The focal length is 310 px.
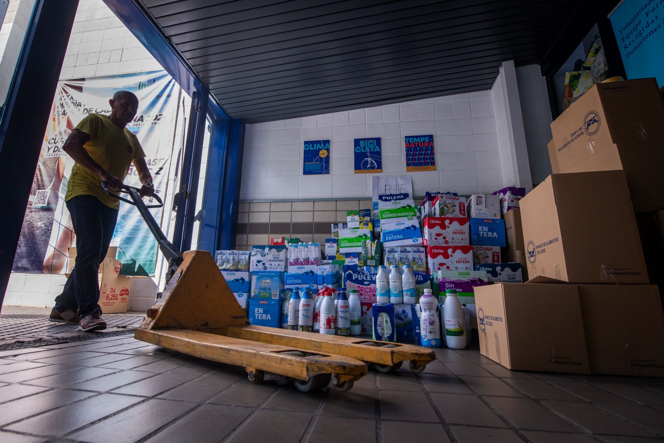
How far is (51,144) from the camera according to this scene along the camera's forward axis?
13.0 ft

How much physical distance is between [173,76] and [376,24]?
225cm

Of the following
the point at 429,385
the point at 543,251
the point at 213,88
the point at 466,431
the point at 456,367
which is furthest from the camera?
the point at 213,88

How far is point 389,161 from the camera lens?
3.76 metres

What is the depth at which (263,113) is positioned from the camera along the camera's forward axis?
13.3 ft

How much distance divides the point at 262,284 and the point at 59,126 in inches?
145

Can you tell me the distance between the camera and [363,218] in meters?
3.35

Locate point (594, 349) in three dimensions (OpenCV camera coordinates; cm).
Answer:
(115, 56, 134)

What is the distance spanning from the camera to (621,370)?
4.27 feet

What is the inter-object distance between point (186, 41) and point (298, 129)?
1559 mm

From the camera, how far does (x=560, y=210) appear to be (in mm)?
1492

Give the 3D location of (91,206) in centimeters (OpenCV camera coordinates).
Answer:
(-160, -10, 204)

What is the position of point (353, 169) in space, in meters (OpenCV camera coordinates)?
(0.27, -0.65, 3.81)

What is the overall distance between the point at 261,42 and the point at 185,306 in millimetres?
2633

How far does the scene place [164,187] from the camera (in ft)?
12.3

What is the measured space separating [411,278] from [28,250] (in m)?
4.54

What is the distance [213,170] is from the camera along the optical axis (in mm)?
3943

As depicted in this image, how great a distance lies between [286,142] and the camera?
409 cm

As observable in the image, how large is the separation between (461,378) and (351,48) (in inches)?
121

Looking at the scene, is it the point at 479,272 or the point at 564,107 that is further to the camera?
the point at 564,107

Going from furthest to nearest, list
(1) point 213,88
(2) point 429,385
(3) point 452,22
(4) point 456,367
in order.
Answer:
(1) point 213,88
(3) point 452,22
(4) point 456,367
(2) point 429,385

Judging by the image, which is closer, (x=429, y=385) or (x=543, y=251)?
(x=429, y=385)

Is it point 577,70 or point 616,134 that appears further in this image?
point 577,70
